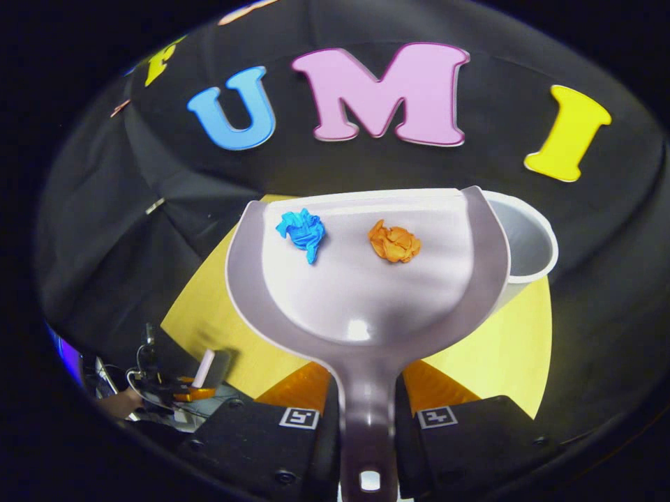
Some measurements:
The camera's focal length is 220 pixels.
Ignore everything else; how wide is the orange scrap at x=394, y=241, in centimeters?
4.2

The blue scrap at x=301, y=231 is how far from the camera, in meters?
0.176

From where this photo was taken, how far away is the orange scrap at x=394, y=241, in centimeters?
16.6

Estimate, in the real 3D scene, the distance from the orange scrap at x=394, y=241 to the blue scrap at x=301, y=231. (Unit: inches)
3.0

